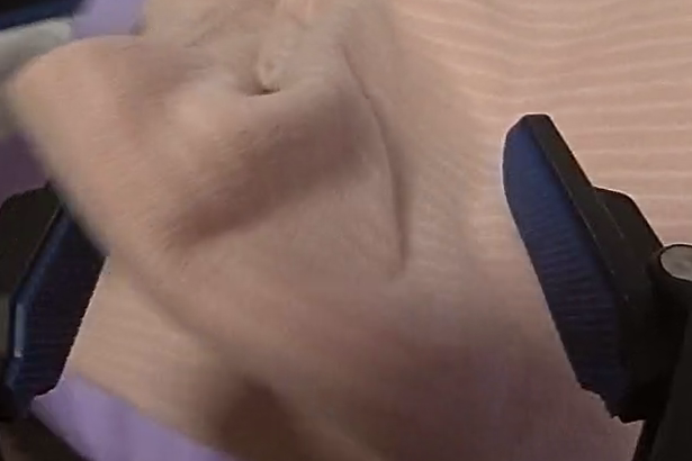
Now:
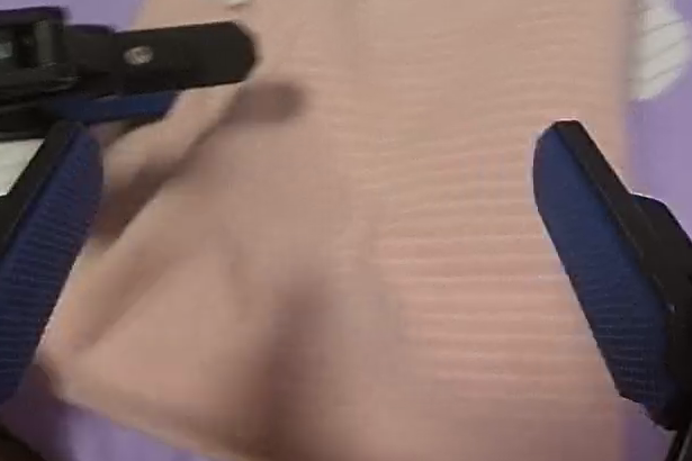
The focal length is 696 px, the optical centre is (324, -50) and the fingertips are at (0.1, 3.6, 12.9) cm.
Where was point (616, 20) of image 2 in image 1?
out of view
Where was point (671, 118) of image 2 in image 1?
out of view
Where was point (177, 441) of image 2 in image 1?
[215, 434]
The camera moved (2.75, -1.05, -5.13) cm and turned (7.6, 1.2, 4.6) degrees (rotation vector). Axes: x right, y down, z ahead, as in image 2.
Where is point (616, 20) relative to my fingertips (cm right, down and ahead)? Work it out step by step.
In image 1: out of view, so can't triangulate
Depth by eye ≈ 21.9 cm
Right of the camera ≈ 9.8 cm
Down from the camera ≈ 2.4 cm
From the fingertips = (right, down, depth) - fingertips = (9.8, 2.4, 21.9) - (0.1, 3.6, 12.9) = (9.7, -1.2, 9.0) cm
Between the fingers? no
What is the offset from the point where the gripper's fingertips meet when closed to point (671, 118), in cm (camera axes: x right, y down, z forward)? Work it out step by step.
In image 1: out of view, so can't triangulate
Depth by eye ≈ 20.4 cm
Right of the camera ≈ 11.4 cm
Down from the camera ≈ 5.5 cm
From the fingertips = (right, down, depth) - fingertips = (11.4, 5.5, 20.4) - (0.1, 3.6, 12.9) = (11.3, 1.9, 7.5) cm
Between the fingers? no
